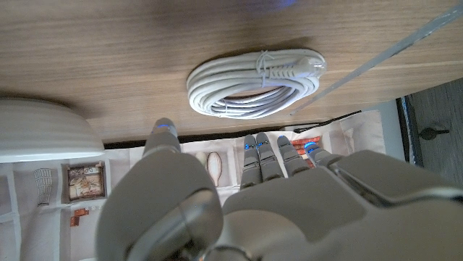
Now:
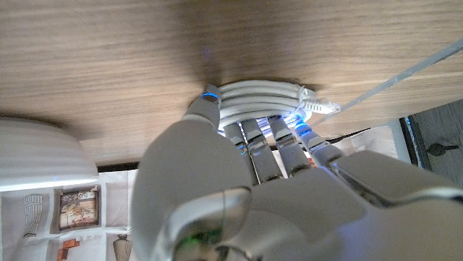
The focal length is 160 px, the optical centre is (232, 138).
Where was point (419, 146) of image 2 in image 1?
[413, 129]
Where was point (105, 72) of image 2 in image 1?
[108, 63]
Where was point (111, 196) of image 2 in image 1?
[114, 172]
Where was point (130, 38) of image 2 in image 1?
[128, 38]
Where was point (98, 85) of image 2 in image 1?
[102, 73]
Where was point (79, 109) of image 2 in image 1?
[85, 92]
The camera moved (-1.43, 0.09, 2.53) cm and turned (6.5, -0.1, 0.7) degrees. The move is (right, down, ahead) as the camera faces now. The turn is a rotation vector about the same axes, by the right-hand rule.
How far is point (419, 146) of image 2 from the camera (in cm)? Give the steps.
Match in image 1: (413, 129)
Lens distortion: small
Corrected for the turn = (413, 129) rotated by (-6.5, 0.1, -0.7) degrees = (413, 145)
Disparity in x = 413 - 419 = -6 px, too small to triangulate
Depth by eye ~ 134.9 cm
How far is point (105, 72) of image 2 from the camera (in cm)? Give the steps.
Match in image 1: (108, 63)
Lens distortion: small, but non-square pixels can throw off triangulation
Depth by eye ~ 9.2 cm
